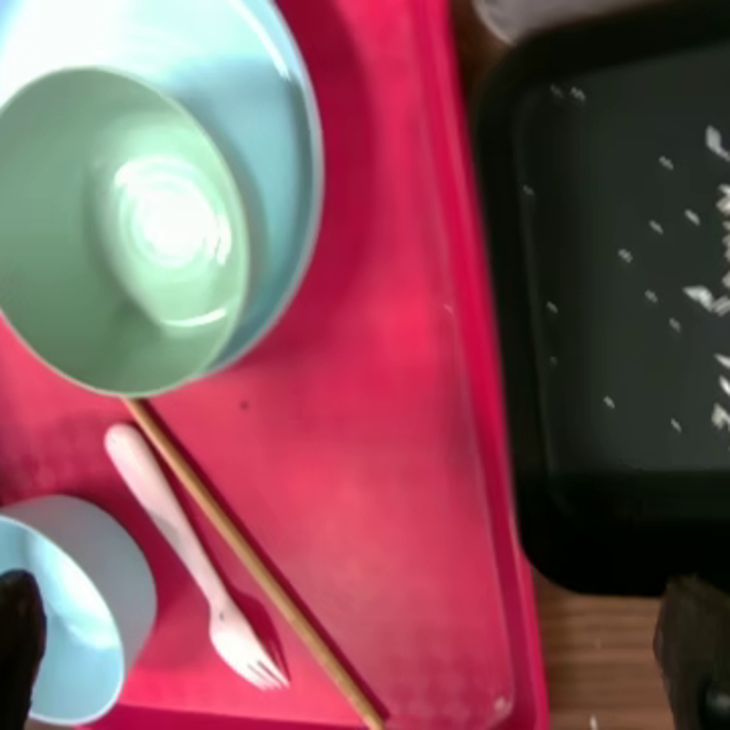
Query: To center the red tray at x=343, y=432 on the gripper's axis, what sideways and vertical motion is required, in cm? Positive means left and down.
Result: (+0.3, +7.5)
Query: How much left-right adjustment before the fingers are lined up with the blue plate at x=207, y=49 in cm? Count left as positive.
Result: +5.5
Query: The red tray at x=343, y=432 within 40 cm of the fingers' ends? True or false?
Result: True
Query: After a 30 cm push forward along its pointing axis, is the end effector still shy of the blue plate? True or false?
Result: False
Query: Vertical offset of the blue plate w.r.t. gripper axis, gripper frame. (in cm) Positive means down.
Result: -7.6
